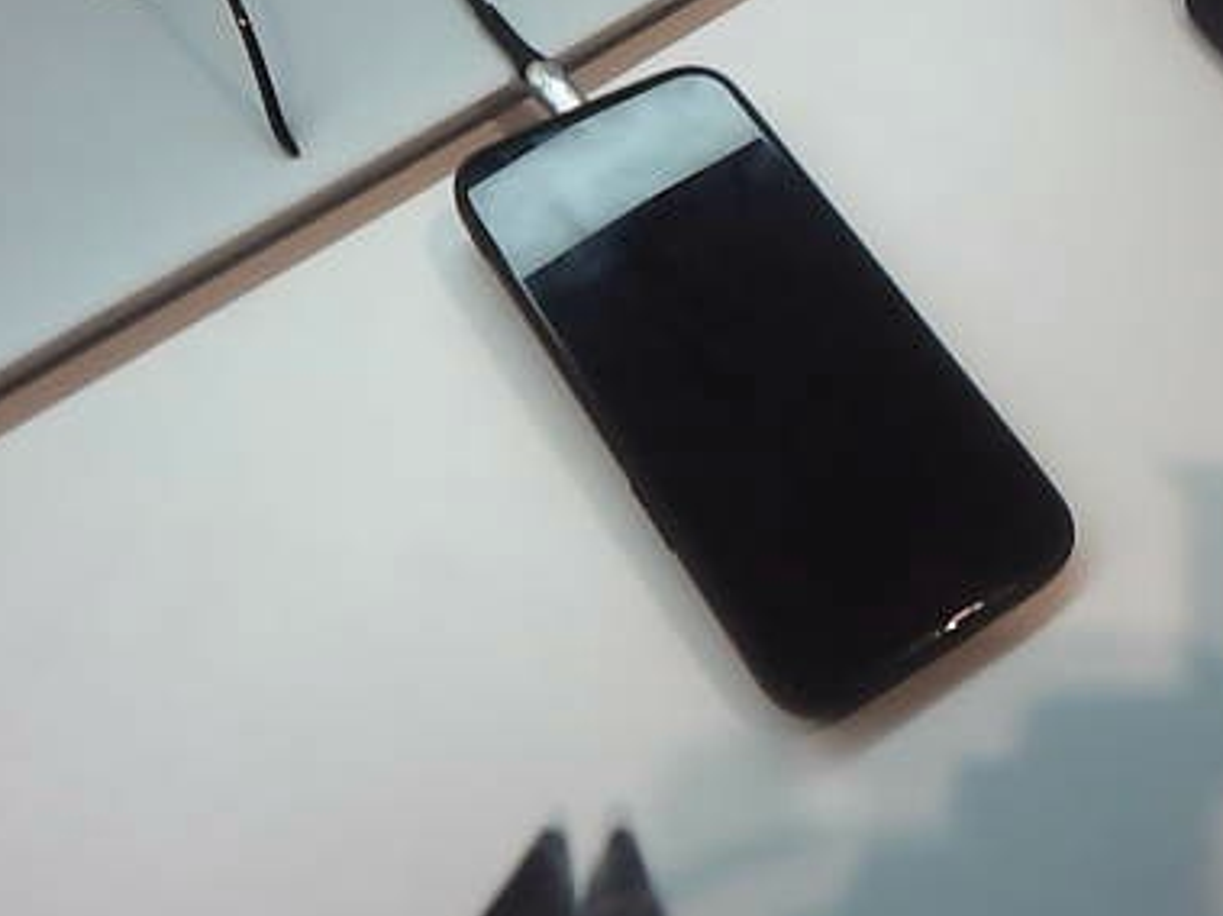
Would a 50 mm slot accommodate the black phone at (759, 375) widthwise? No
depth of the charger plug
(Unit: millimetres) 384 mm
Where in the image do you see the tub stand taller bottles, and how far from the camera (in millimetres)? No tub stand taller bottles in this image
